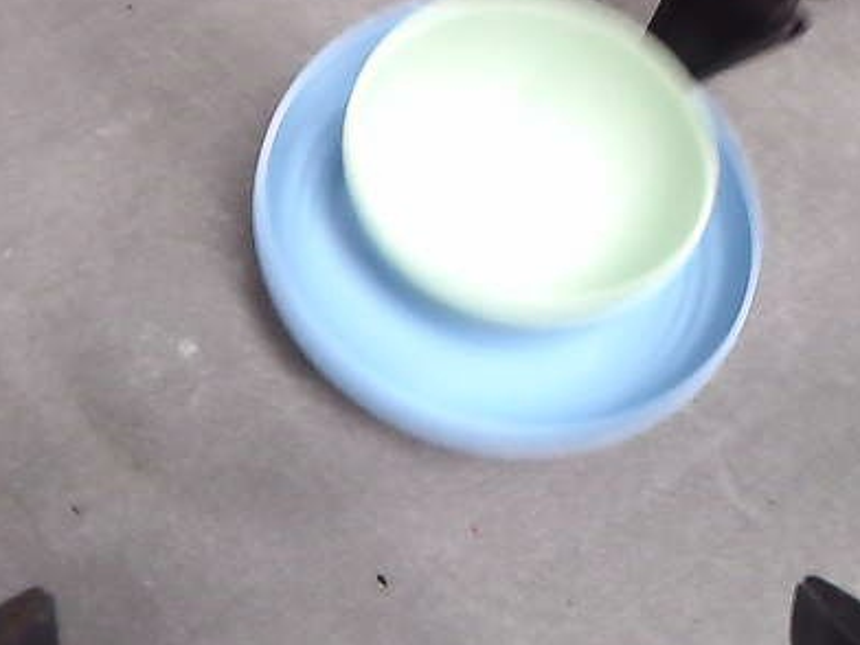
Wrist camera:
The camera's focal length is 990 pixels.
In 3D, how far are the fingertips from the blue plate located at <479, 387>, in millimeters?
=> 277 mm.
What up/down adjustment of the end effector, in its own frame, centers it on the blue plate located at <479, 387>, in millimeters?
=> 74 mm down.
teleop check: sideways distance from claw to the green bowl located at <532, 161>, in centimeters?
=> 4.3 cm right.
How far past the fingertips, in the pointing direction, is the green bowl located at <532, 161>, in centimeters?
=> 32.1 cm.
